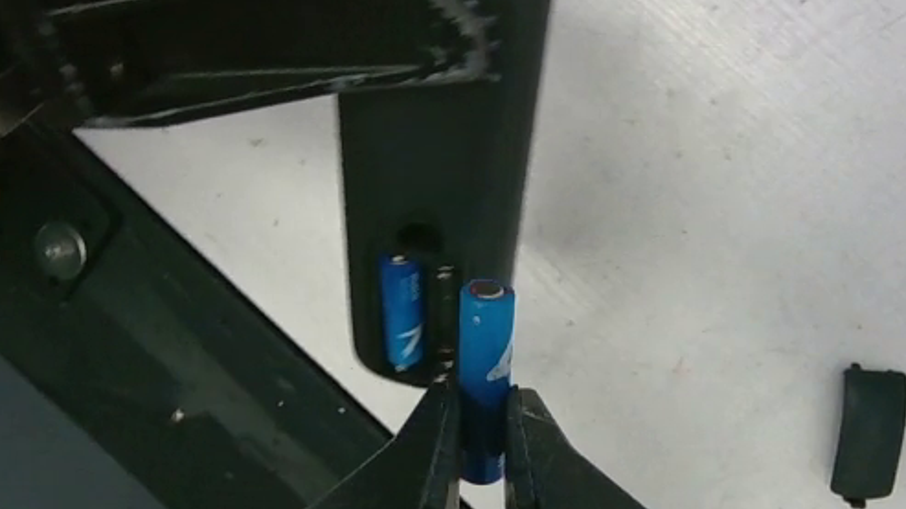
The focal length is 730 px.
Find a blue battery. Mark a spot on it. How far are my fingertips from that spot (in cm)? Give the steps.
Where the fingertips would meet: pixel (481, 397), depth ≈ 14.9 cm
Blue battery: pixel (486, 300), depth ≈ 13.0 cm
Ahead = object depth − fingertip depth = 13.0 − 14.9 = -1.9 cm
Right of the fingertips ≈ 0.1 cm
Down from the fingertips ≈ -2.0 cm
Straight-line distance = √(ahead² + right² + down²) = √((-1.9)² + 0.1² + (-2.0)²) = 2.8 cm
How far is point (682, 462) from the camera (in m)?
0.340
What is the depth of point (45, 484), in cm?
43.3
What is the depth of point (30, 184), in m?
0.374
